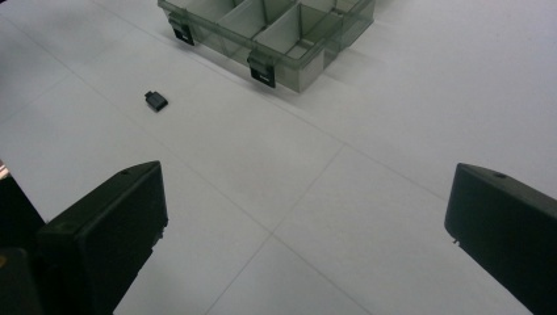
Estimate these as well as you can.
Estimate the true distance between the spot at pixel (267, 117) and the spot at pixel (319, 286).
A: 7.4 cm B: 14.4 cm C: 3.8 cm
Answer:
B
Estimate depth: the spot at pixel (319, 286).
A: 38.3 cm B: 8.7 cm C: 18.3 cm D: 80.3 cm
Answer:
C
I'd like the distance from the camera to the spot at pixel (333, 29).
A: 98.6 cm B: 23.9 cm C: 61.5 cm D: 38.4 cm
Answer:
B
